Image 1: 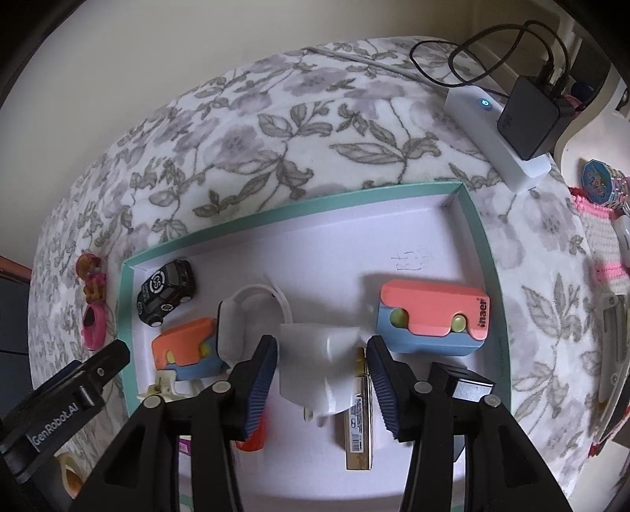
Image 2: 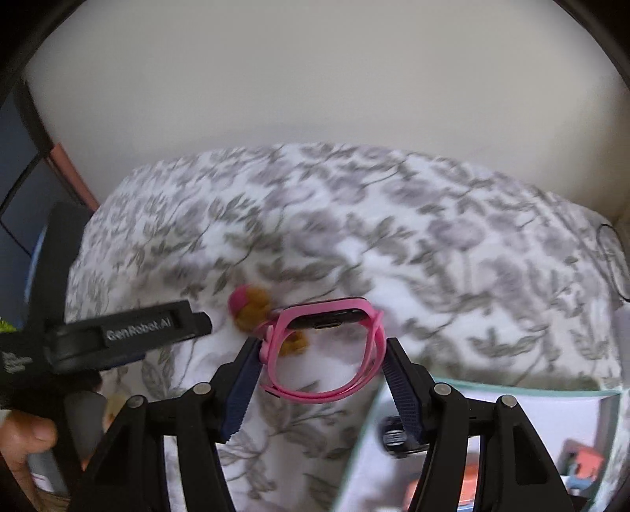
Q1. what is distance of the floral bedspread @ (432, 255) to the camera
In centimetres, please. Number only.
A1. 22

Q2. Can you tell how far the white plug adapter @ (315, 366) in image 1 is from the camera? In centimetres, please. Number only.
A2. 11

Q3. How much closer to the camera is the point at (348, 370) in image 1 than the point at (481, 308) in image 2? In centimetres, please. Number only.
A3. 8

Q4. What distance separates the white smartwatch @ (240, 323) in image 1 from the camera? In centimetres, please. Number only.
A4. 15

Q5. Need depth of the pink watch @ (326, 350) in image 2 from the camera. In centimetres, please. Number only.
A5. 20

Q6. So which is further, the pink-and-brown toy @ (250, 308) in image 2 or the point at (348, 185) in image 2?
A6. point at (348, 185) in image 2

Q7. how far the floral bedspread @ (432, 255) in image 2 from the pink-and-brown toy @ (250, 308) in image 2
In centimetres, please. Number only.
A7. 18

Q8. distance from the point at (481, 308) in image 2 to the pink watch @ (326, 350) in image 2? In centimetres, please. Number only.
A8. 15

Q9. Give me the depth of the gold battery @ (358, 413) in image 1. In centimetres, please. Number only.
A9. 12

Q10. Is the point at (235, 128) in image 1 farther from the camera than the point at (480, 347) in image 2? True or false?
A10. True

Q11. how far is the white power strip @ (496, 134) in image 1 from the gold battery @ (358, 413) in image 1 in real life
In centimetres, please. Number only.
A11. 24

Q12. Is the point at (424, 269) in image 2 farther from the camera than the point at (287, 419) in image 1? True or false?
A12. True

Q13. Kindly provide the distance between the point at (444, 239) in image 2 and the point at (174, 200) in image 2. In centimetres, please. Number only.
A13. 43

